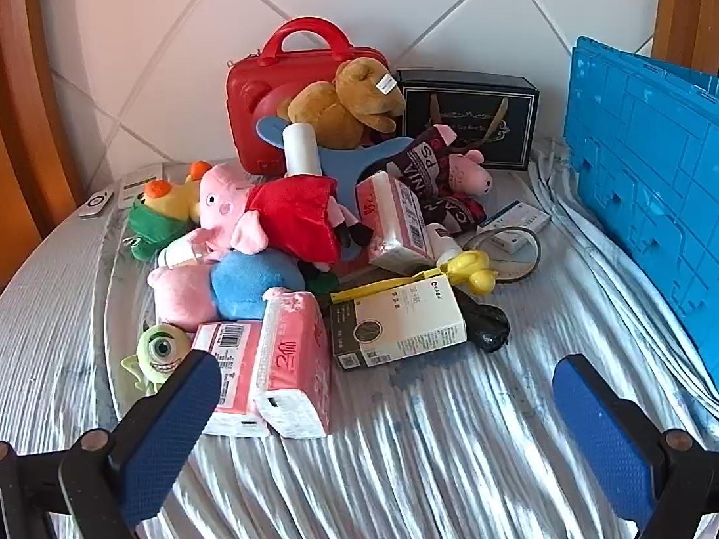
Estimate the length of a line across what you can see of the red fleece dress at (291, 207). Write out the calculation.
True span ~ 8.3 cm
Edges: (290, 177), (294, 256)
Span in the image = sqrt((294 - 290)**2 + (256 - 177)**2) = 79 px
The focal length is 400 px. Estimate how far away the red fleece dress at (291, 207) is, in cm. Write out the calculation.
Distance = focal length * true span / span in the image = 400 * 8.3 / 79 = 42.0 cm
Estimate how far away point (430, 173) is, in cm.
54.8
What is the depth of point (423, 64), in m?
0.702
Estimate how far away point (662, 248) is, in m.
0.402
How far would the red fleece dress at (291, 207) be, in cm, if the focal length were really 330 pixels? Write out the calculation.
Distance = focal length * true span / span in the image = 330 * 8.3 / 79 = 34.7 cm
